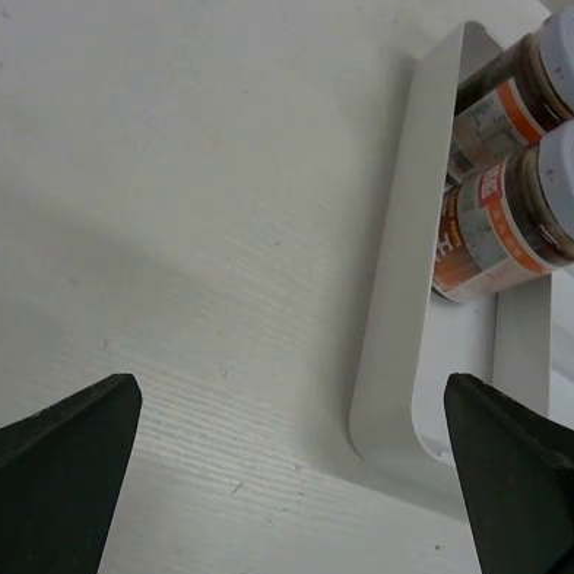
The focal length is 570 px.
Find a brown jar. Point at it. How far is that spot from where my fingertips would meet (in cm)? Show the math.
Where the fingertips would meet: pixel (289, 387), depth: about 14.9 cm
Brown jar: pixel (554, 205), depth: about 24.3 cm
Ahead = object depth - fingertip depth = 24.3 - 14.9 = 9.4 cm
Right of the fingertips: about 11.1 cm
Down from the fingertips: about -6.7 cm
Total distance = sqrt(ahead^2 + right^2 + down^2) = sqrt(9.4^2 + 11.1^2 + (-6.7)^2) = 16.0 cm
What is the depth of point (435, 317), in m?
0.311
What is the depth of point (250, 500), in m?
0.223
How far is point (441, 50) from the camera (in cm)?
33.8
